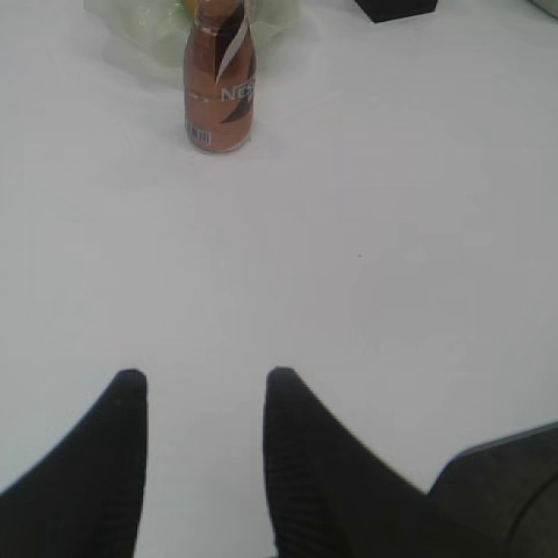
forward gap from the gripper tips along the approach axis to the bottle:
344 millimeters.
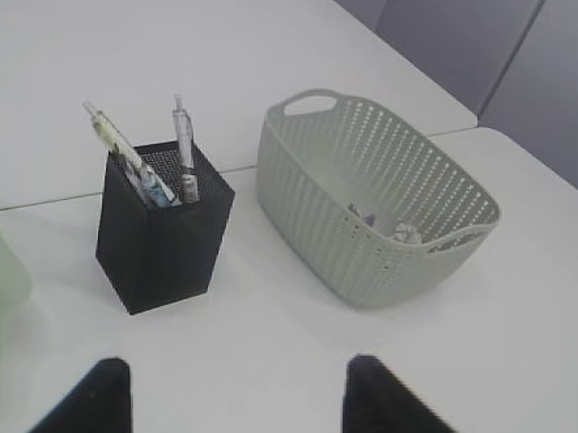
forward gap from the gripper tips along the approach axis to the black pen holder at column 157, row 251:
325 millimeters.
